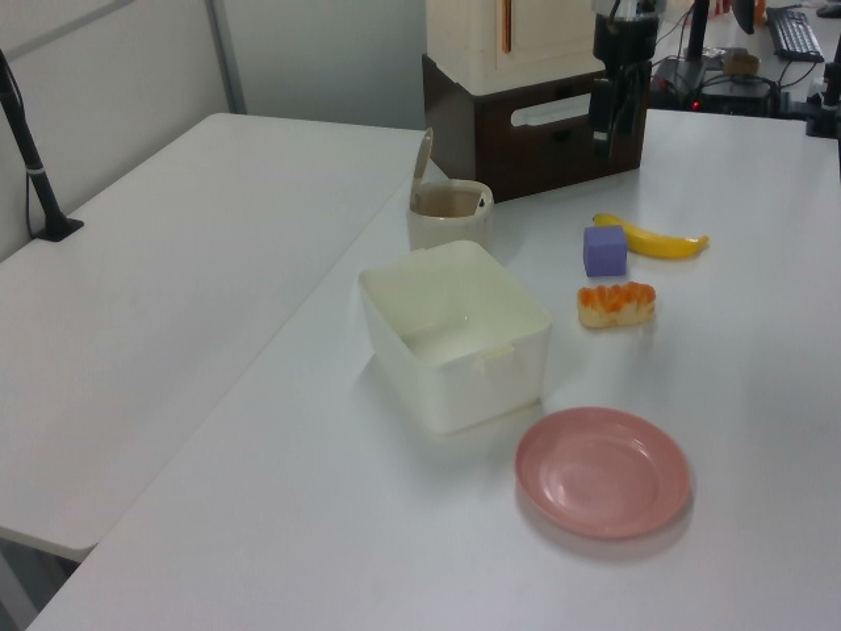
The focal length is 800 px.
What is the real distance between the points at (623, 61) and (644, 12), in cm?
6.0
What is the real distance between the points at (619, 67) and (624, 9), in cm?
6.9
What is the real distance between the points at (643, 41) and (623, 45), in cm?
2.4
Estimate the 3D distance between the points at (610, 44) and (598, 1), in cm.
5.0
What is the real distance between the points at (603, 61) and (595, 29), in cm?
3.9
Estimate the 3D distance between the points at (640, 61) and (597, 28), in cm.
6.6
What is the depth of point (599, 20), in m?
0.971
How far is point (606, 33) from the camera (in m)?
0.956
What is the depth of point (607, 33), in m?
0.955
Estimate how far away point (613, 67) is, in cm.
97.1
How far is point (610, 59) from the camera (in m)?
0.968
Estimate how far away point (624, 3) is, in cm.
92.1
